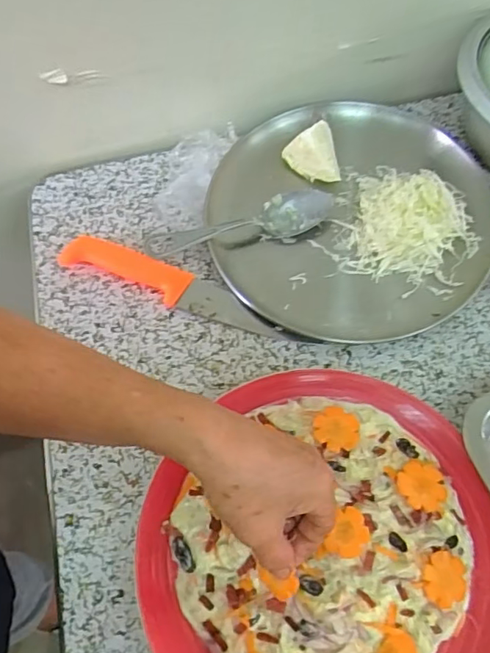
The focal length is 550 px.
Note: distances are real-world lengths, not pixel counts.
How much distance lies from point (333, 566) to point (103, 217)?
39.5 cm

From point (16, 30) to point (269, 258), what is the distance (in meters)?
0.286

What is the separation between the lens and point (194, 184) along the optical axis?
1.833 feet

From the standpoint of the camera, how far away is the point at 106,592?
1.329 feet

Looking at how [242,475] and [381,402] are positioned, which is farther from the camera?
[381,402]

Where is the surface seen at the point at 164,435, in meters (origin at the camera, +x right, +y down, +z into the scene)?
(-0.044, 0.059, 0.296)

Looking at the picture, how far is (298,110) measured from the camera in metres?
0.598

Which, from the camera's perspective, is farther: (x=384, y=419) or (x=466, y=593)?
(x=384, y=419)

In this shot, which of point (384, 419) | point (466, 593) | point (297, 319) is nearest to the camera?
point (466, 593)

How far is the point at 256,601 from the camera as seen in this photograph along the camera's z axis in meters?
0.375

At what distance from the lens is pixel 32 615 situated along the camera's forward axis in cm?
75.9

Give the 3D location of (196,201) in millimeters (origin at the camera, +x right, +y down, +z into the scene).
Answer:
(-49, -128, 559)

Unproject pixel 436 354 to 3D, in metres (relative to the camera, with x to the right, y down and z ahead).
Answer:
(0.171, 0.025, 0.486)

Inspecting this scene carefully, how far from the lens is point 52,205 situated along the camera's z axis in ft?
1.868

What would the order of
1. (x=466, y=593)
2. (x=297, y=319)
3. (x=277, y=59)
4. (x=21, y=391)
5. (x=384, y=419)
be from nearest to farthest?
(x=21, y=391) → (x=466, y=593) → (x=384, y=419) → (x=297, y=319) → (x=277, y=59)

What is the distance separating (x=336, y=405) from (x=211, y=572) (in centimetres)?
15.9

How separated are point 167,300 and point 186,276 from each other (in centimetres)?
2.9

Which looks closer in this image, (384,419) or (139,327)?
(384,419)

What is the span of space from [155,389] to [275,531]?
10.8 centimetres

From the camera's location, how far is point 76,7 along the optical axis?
0.427 metres

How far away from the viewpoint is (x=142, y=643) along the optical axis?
1.277ft

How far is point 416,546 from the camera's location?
386mm

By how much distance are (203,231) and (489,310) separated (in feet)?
0.912
